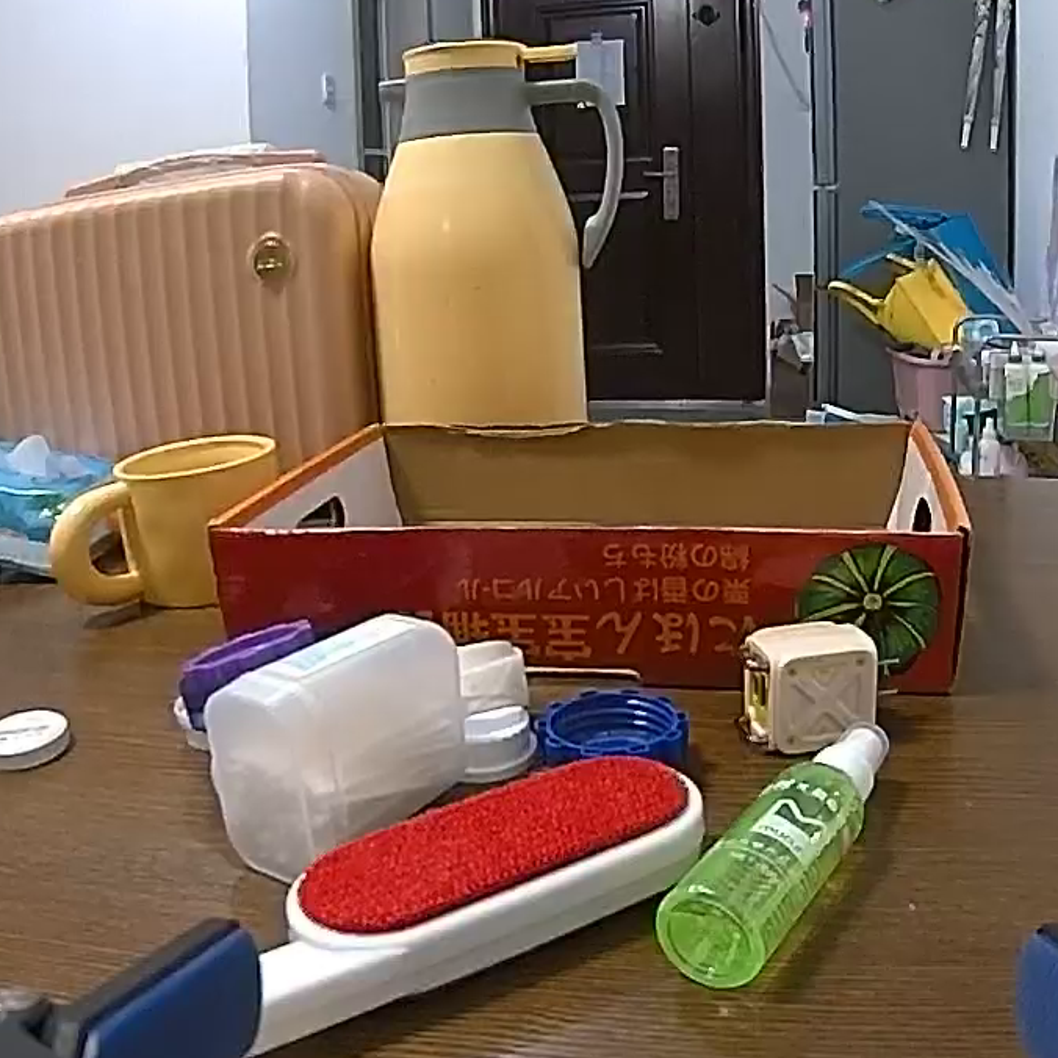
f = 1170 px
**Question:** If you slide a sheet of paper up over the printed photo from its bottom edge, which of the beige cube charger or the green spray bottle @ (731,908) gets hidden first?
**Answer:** The green spray bottle.

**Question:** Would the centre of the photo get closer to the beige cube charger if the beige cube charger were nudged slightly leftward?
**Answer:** Yes.

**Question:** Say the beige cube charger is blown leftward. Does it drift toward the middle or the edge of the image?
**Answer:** The middle.

